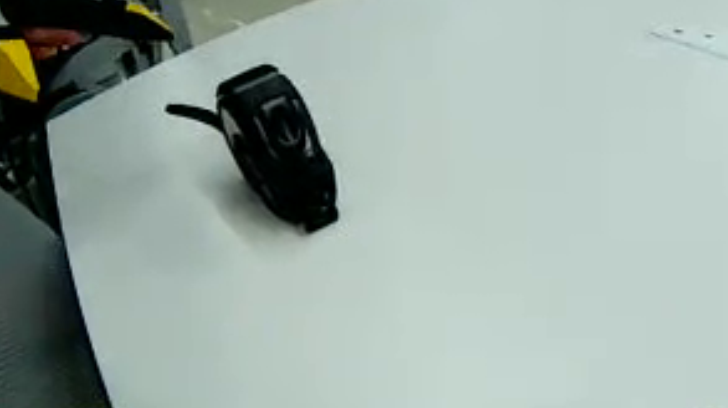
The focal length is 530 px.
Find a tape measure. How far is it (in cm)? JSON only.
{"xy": [277, 143], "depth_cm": 30.7}
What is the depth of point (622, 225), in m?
0.29
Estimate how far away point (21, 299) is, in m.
0.25
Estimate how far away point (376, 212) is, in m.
0.33
